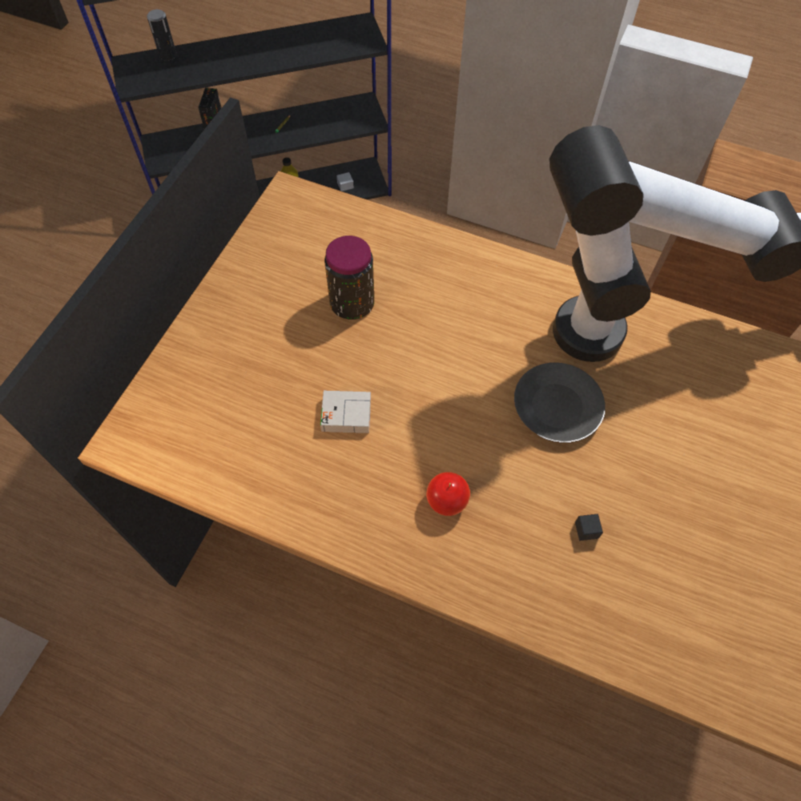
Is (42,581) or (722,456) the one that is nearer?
(722,456)

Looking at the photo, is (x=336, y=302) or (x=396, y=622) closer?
(x=336, y=302)

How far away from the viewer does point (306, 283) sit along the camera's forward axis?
4.719 feet

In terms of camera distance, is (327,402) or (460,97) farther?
(460,97)

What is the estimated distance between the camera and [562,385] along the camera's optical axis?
132.9 centimetres

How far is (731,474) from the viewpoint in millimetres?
1252

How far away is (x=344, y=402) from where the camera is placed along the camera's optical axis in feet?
4.206

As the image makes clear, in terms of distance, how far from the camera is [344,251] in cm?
128.8

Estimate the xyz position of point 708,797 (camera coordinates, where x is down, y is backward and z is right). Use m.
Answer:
(0.977, -1.822, 0.758)

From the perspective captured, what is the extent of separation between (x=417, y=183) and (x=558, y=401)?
5.663 feet

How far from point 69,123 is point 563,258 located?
2.016 m

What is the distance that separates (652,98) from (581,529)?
156.3 cm

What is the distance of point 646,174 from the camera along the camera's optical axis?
103.3 centimetres

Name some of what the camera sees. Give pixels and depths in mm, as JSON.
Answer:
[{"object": "box", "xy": [346, 412], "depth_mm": 1273}, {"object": "plate", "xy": [559, 402], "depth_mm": 1312}]

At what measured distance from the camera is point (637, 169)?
1.029 m

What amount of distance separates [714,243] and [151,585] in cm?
167.3

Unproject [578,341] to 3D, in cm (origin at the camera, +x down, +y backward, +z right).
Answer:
(-10.6, -133.8, 32.2)

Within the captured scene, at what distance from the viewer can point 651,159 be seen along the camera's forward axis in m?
2.361
